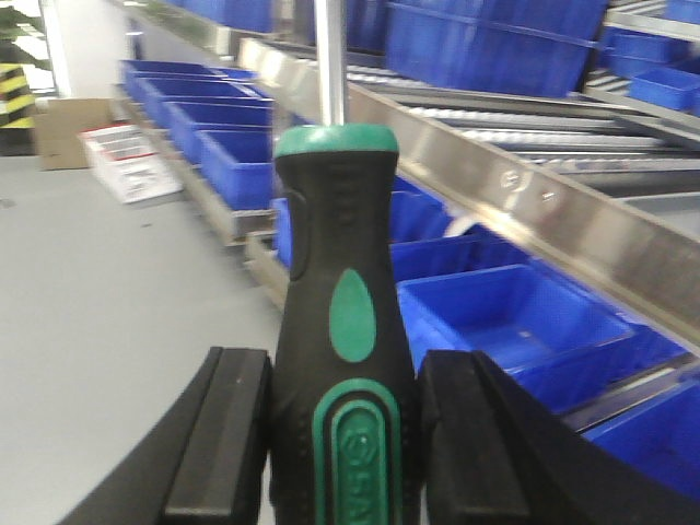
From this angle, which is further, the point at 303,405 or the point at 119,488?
the point at 303,405

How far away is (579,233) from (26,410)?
4.824 feet

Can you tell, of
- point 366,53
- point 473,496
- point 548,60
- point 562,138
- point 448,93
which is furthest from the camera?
point 366,53

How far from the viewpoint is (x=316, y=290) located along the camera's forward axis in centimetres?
11.0

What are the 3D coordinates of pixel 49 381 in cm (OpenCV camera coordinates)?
(-84.6, 38.6, 154.4)

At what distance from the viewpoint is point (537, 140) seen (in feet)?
3.113

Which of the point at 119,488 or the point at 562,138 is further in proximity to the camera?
the point at 562,138

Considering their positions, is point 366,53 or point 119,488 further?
point 366,53

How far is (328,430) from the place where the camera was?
102 mm

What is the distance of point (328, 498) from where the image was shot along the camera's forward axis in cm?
10.1

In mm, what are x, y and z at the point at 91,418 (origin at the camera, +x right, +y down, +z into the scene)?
(-679, 457, 1437)

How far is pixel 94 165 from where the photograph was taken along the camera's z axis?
277.6 cm

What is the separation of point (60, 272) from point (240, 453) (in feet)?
7.291

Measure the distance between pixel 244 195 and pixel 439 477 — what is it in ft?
5.543

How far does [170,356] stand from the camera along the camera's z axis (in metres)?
1.663

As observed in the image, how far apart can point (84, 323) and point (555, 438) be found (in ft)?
6.347

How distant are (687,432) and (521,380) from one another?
1.163 feet

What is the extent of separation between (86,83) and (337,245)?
3.446 metres

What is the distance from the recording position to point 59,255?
2.144 meters

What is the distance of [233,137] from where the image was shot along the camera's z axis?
199.6 centimetres

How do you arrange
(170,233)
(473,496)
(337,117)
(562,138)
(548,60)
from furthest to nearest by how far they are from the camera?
(170,233), (548,60), (562,138), (337,117), (473,496)

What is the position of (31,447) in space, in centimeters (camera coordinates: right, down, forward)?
(-78.3, 50.1, 134.4)

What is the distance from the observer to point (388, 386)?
0.346 ft
